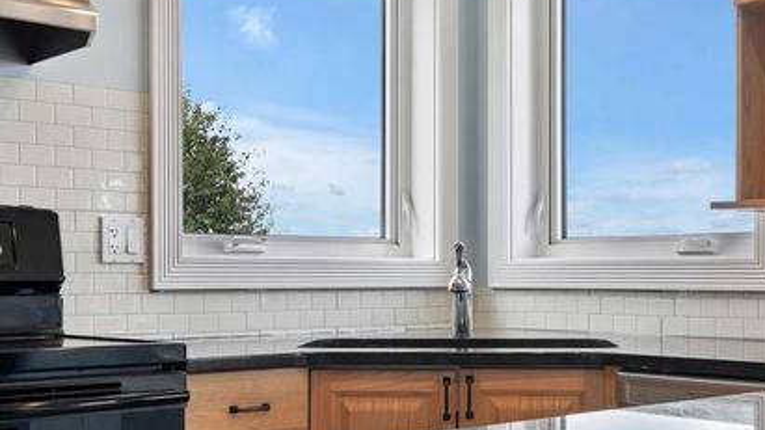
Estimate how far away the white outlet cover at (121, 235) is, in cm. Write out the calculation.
Edge pixels: (121, 214), (121, 263)
Real size ≈ 13.5 cm
Size in pixels = 263 − 214 = 49 px
Focal length ≈ 1110 px
Depth = focal length × real size / size in pixels = 1110 × 13.5 / 49 = 305.8 cm
